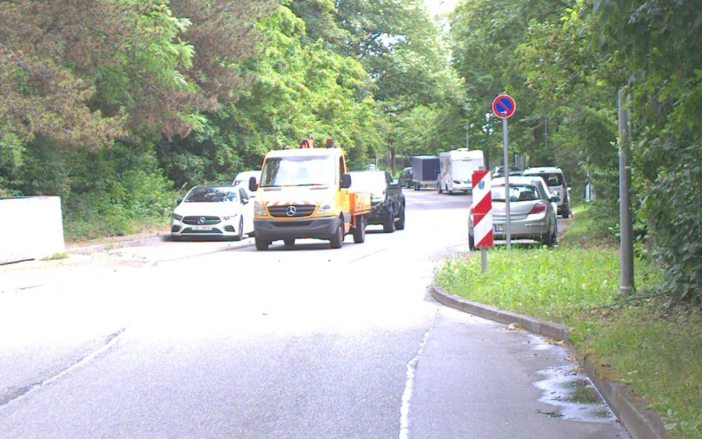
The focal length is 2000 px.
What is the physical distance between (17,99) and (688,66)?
22.5 m

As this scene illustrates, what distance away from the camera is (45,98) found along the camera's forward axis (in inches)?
1420

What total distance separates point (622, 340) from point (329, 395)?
340cm

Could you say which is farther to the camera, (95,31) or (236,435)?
(95,31)

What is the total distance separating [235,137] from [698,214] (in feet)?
150

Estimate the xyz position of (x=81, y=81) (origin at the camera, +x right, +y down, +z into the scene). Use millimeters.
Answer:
(-4984, -2524, 36820)

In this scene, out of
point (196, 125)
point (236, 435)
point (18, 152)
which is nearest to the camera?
point (236, 435)

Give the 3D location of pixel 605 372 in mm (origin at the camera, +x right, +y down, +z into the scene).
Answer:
(1886, 1129, 14826)

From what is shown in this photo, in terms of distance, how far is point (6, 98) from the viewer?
35893mm

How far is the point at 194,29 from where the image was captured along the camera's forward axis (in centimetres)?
4635

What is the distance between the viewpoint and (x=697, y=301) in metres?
19.2

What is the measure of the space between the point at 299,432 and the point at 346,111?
59.5 m

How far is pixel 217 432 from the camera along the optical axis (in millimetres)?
12094

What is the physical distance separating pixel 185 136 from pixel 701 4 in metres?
43.1

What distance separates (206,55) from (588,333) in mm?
29310

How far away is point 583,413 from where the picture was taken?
1310 centimetres

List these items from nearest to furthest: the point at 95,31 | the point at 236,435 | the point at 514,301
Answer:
the point at 236,435, the point at 514,301, the point at 95,31

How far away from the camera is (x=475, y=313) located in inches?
897

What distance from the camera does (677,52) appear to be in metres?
14.4

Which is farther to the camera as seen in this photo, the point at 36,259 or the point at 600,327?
the point at 36,259

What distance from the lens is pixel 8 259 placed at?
104 feet

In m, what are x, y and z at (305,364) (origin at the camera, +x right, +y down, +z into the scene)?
(-0.37, 1.17, 16.19)

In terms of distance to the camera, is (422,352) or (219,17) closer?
(422,352)
